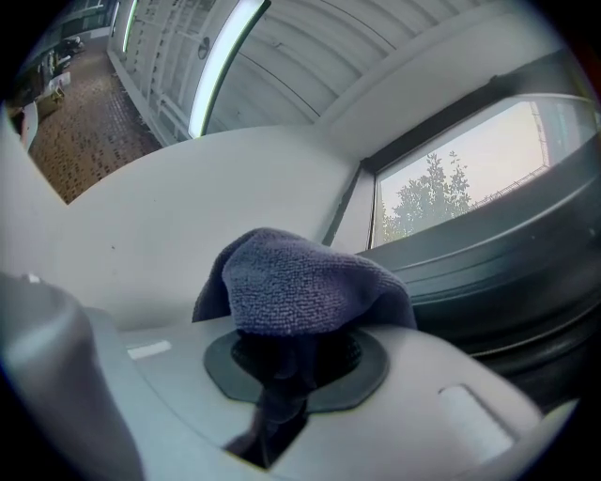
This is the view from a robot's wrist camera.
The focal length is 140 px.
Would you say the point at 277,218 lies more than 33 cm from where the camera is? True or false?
false
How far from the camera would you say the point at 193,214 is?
~14.0 cm
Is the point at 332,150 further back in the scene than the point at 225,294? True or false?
true
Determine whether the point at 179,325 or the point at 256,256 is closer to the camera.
the point at 256,256
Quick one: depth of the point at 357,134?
~66.8 cm
